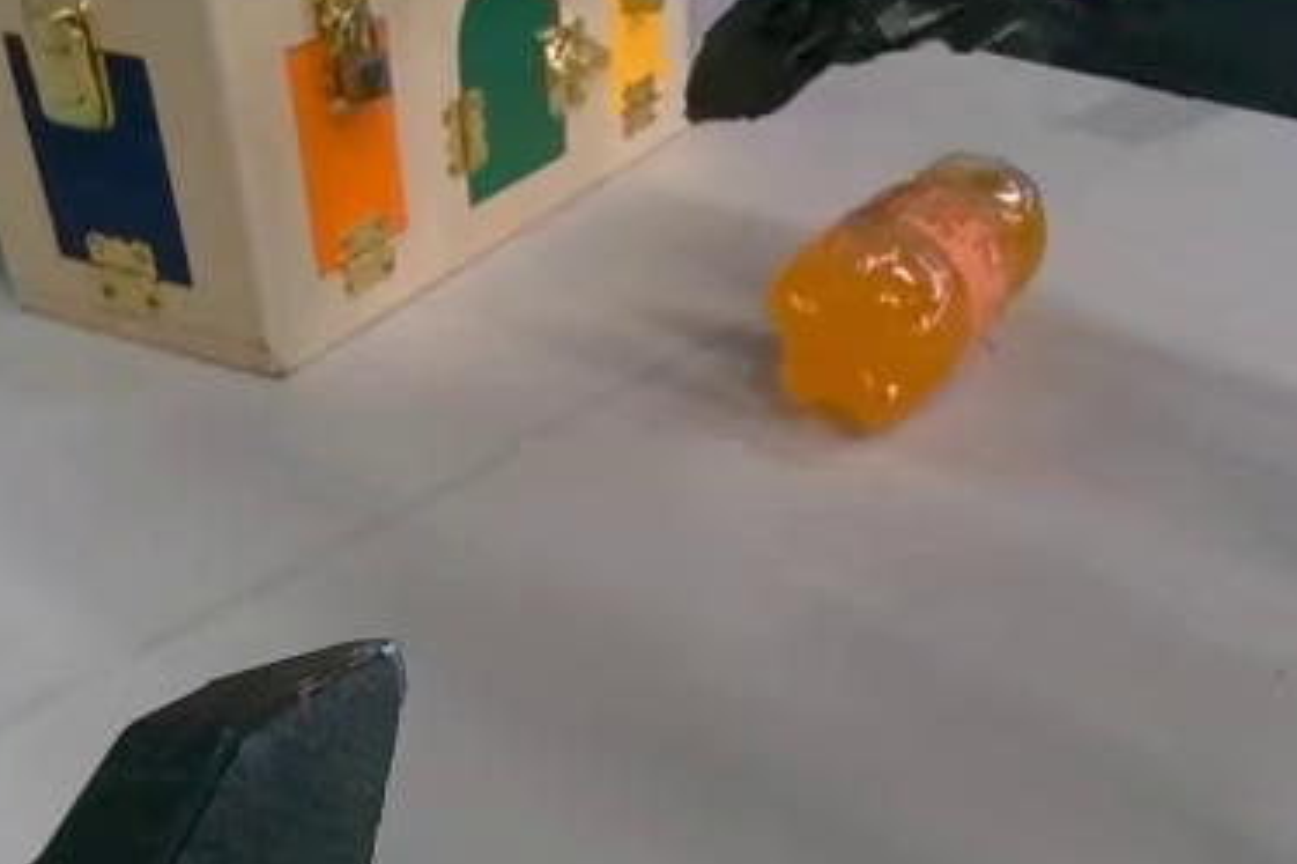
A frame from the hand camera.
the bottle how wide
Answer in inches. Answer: roughly 2.0 inches
